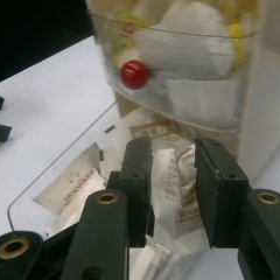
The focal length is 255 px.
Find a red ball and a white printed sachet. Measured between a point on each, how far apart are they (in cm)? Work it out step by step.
Red ball: at (133, 72), depth ~ 14.5 cm
White printed sachet: at (176, 186), depth ~ 9.1 cm
Gap across the image ~ 5.8 cm
Depth gap = 14.5 - 9.1 = 5.4 cm
Distance = sqrt(gap across the image**2 + depth gap**2) = sqrt(5.8**2 + 5.4**2) = 7.9 cm
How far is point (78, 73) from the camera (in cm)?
45.4
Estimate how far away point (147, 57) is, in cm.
14.7
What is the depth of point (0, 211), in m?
0.257
